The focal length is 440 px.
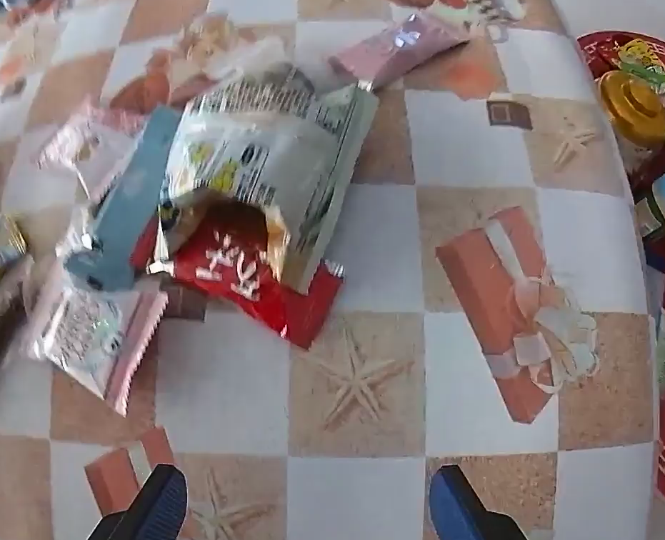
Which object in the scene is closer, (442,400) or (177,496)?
(177,496)

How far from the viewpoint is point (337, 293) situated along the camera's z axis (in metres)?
0.20

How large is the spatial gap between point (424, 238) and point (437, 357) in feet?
0.19

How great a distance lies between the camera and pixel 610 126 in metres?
0.23

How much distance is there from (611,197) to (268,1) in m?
0.25

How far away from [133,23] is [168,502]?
32.1 centimetres

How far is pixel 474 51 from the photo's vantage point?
248mm

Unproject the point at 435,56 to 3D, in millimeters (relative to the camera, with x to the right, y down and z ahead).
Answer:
(64, -135, 247)

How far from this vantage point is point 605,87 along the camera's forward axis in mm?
366

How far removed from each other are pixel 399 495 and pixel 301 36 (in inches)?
10.50

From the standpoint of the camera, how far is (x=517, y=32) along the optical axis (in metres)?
0.25

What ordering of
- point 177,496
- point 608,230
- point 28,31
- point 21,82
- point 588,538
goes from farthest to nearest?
point 28,31 > point 21,82 > point 608,230 > point 588,538 > point 177,496

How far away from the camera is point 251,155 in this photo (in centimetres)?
16.1

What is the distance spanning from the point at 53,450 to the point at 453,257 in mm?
223

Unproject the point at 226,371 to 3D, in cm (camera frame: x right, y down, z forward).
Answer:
(-4.8, 4.5, 19.1)

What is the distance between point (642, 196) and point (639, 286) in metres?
0.27

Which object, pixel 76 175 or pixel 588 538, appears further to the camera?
pixel 76 175

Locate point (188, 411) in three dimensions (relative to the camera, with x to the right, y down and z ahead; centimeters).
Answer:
(-6.6, 6.3, 18.5)

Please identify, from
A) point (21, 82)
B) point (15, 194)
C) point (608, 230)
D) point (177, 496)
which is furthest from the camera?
point (21, 82)

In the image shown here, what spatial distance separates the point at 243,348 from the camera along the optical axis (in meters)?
0.19

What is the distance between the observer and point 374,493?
174 mm

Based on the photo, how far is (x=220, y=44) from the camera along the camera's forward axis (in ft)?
0.84

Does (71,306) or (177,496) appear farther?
(71,306)
